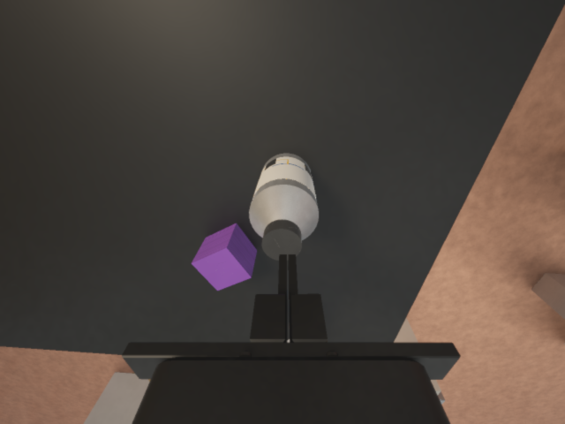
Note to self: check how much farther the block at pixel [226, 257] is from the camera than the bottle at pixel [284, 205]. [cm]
10.2 cm
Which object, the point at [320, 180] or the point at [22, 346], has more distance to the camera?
The point at [22, 346]
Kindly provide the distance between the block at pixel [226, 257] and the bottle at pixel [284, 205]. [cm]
13.9 cm
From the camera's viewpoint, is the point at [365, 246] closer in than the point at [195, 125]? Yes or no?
No
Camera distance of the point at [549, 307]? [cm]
162.8 cm
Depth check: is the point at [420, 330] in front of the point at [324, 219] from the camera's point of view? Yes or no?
No
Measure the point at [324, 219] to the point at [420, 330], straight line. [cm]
203.9 cm
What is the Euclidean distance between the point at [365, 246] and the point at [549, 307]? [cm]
228.0 cm
